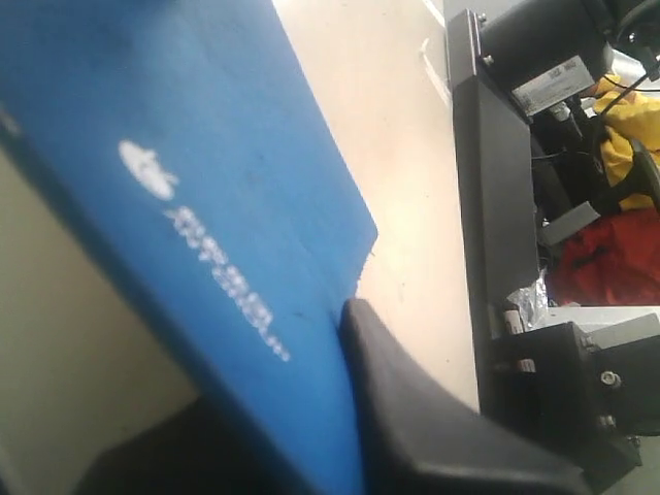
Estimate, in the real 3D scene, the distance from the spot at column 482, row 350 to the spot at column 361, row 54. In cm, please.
Approx. 19.5 cm.
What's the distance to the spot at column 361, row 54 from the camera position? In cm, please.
Approx. 32.6 cm.
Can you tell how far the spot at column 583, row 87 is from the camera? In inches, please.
Approx. 17.1 in.
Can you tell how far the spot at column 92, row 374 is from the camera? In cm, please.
Approx. 12.6 cm.
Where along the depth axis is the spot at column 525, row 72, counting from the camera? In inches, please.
Approx. 16.9 in.
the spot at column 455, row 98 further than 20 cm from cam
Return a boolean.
True
